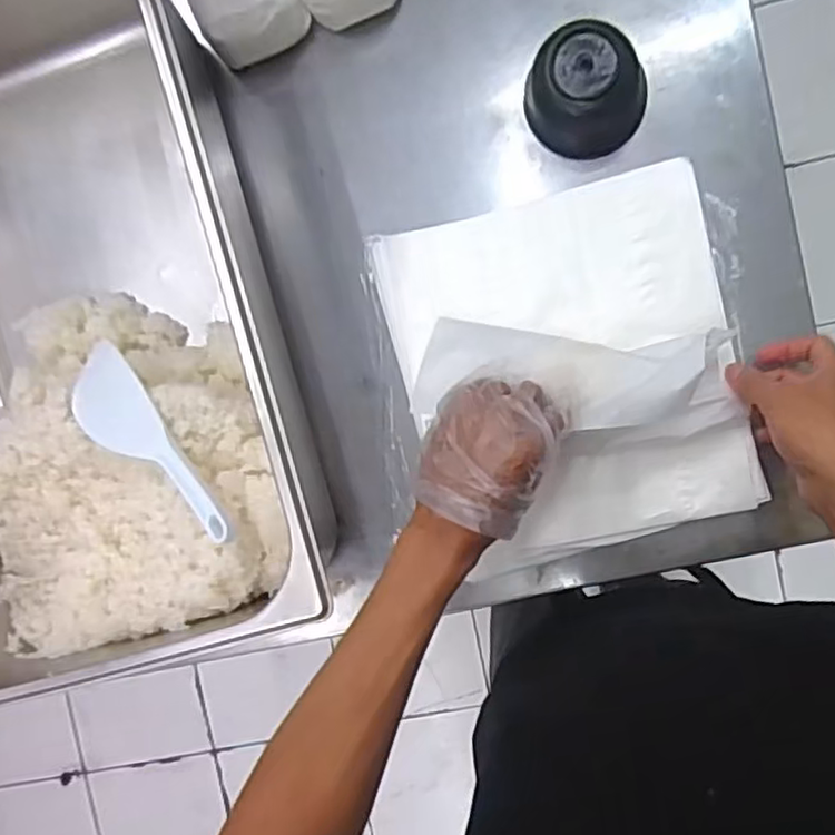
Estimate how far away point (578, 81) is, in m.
0.531
